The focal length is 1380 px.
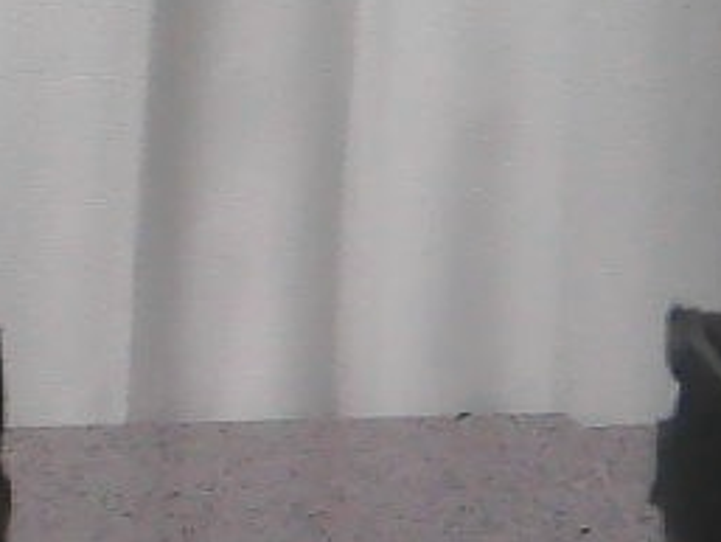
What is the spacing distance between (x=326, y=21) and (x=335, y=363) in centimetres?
16.4

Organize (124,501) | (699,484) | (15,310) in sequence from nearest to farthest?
1. (699,484)
2. (124,501)
3. (15,310)

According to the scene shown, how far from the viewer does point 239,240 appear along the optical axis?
638mm

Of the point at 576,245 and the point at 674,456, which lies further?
the point at 576,245

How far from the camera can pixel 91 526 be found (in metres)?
0.56

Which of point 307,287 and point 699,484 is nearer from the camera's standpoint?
point 699,484

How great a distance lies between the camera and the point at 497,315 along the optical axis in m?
0.66

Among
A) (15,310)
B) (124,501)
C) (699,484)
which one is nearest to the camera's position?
(699,484)

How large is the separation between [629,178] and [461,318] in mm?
102

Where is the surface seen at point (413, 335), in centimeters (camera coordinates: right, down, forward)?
(2.5, 3.0, 65.4)

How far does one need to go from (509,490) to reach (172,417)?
0.16 meters

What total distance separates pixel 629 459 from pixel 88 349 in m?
0.25

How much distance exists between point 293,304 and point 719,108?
0.21 meters

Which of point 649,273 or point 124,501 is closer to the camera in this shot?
point 124,501

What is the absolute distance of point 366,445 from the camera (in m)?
0.63

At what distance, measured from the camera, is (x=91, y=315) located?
630 mm

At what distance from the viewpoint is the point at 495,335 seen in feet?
2.16

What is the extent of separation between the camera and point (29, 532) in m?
0.56

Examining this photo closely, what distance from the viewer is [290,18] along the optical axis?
610 millimetres

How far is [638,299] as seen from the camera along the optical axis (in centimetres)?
64.2

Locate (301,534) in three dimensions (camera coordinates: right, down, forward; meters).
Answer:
(-0.023, 0.101, 0.559)

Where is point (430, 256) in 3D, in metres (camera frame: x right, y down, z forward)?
(0.032, -0.007, 0.641)

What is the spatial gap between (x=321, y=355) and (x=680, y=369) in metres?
0.56
